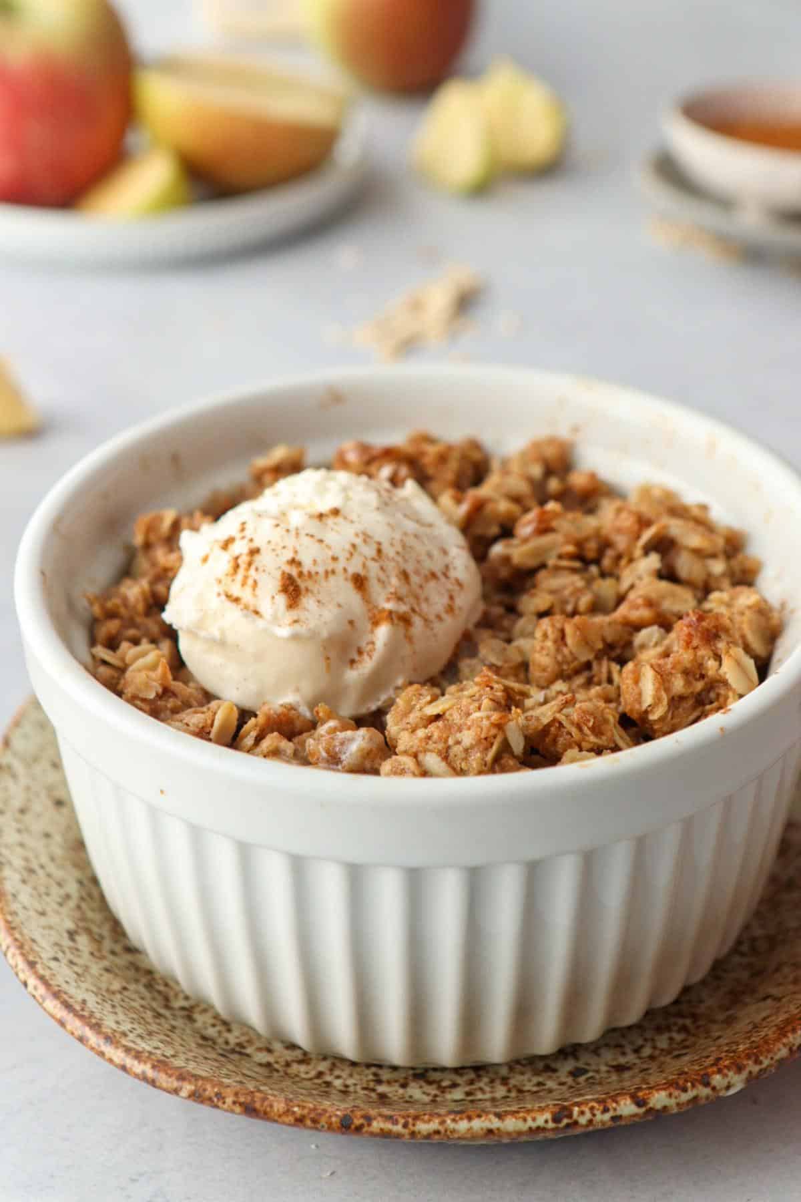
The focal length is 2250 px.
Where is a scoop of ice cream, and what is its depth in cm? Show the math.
Location: (323, 594)
Endpoints: (167, 620), (474, 565)
Size in the image = √((474 − 167)² + (620 − 565)²) = 312 px
True size ≈ 4.4 cm
Distance = focal length × true size / size in the image = 2250 × 4.4 / 312 = 31.7 cm
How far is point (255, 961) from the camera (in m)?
0.296
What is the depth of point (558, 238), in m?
0.635
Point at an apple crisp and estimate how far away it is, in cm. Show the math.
Location: (535, 644)
Endpoints: (93, 649), (770, 606)
Size in the image = √((770 − 93)² + (649 − 606)²) = 678 px
True size ≈ 9.6 cm
Distance = focal length × true size / size in the image = 2250 × 9.6 / 678 = 31.9 cm
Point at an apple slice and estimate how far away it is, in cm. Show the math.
Location: (238, 119)
Endpoints: (137, 97), (334, 138)
Size in the image = √((334 − 137)² + (138 − 97)²) = 201 px
True size ≈ 5.4 cm
Distance = focal length × true size / size in the image = 2250 × 5.4 / 201 = 60.4 cm
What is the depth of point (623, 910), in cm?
29.0
